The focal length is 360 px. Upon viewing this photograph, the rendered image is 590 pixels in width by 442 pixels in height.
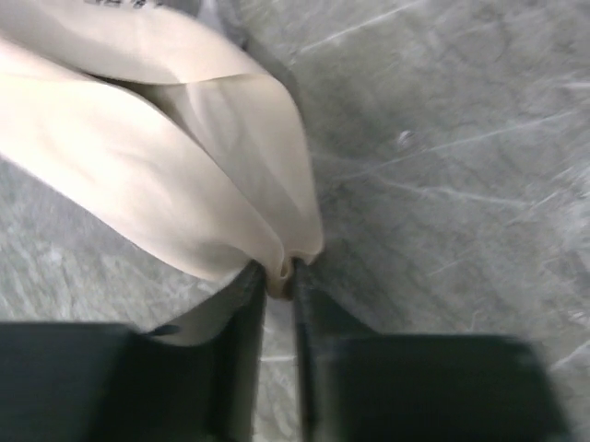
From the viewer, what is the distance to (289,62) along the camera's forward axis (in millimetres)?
148

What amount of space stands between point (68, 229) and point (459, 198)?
8.95 inches

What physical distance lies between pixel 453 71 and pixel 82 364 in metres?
0.132

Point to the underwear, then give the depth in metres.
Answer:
(167,185), 0.124 metres

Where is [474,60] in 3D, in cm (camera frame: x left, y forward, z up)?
(-6.0, 11.8, 5.4)

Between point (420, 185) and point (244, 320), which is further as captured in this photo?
point (420, 185)

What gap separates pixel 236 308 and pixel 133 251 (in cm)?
13.5

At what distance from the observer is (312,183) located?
5.80 inches

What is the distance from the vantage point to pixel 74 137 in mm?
126

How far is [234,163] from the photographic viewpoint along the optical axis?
0.135 m

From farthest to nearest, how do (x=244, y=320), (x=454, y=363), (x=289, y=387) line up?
(x=289, y=387) > (x=244, y=320) > (x=454, y=363)

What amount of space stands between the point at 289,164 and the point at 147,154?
0.172 feet

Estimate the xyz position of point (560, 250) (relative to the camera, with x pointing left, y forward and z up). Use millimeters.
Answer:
(-85, 113, -9)

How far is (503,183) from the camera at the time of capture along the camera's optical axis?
118 mm

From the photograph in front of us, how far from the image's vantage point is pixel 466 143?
0.399 ft

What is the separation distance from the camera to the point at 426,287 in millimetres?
133

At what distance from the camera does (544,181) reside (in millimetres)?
113

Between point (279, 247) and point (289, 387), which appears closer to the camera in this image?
point (279, 247)
